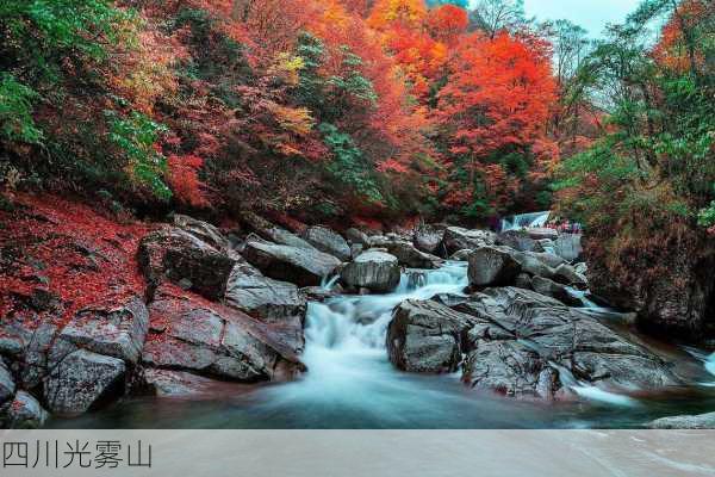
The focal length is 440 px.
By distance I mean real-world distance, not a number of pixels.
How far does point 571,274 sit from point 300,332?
26.4ft

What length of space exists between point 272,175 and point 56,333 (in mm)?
10631

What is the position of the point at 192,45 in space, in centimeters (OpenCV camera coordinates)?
(-508, -592, 1346)

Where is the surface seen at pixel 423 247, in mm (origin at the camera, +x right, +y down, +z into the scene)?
(2565, 347, 16969)

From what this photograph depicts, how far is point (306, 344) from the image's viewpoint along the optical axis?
830cm

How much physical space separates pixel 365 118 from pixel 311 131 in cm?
300

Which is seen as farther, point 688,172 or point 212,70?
point 212,70

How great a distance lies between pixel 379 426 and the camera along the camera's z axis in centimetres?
523

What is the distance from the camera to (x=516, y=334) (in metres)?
8.02

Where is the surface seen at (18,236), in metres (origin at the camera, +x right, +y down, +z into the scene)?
(-4.88, -0.03, 6.30)

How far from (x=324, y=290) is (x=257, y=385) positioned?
462 centimetres

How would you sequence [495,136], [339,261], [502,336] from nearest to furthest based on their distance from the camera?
[502,336]
[339,261]
[495,136]

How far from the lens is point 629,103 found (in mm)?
9727

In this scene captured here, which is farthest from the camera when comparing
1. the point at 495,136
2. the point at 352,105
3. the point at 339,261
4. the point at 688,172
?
the point at 495,136

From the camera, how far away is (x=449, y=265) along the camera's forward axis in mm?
14227

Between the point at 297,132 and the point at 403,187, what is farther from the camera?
the point at 403,187

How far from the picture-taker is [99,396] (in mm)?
4742

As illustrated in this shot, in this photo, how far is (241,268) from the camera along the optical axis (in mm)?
8945

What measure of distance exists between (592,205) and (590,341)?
3.78m

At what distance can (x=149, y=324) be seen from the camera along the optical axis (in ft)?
19.6

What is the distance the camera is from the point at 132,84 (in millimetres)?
7488

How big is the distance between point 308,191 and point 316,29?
6.73 metres

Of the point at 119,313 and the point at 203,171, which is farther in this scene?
the point at 203,171
